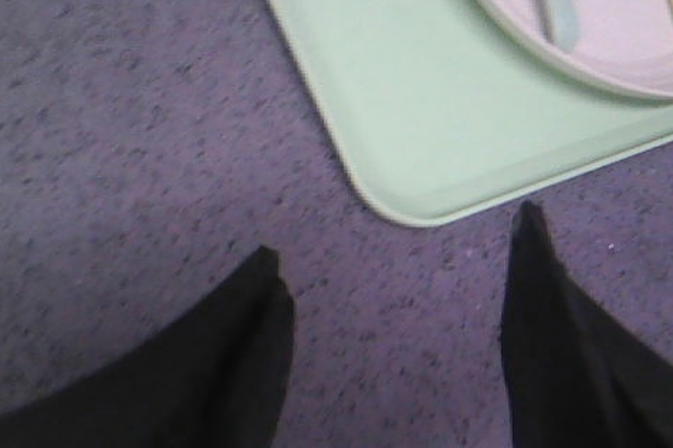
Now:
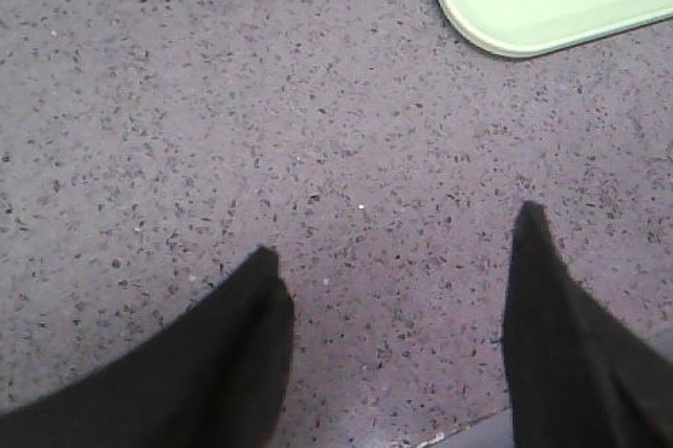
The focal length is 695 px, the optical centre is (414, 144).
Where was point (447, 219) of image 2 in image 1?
[350, 408]
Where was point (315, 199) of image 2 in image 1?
hidden
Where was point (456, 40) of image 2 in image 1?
[364, 208]
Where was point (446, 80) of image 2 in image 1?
[353, 251]
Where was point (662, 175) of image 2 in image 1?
hidden
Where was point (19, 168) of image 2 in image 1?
out of view
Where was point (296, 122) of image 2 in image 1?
hidden
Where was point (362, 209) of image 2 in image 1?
hidden
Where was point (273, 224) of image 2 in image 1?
hidden
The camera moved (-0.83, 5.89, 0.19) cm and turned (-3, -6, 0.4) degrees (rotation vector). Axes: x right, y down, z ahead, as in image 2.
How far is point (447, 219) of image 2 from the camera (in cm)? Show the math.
In image 1: (350, 408)
Lens distortion: small
Without the rotation = (350, 408) rotated by (3, 6, -0.4) degrees = (425, 366)
Shift in y = 366 - 219 = 147 px
Pixels from centre = 366 - 144 = 222 px
Depth = (focal length * move down - pixels from centre * move ahead) / shift = (695 * 5.89 - 222 * 0.19) / 147 = (4093.55 - 42.18) / 147 = 4051.37 / 147 = 27.6 cm
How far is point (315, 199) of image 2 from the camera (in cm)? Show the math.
In image 1: hidden, so can't triangulate
Depth ≈ 26.9 cm
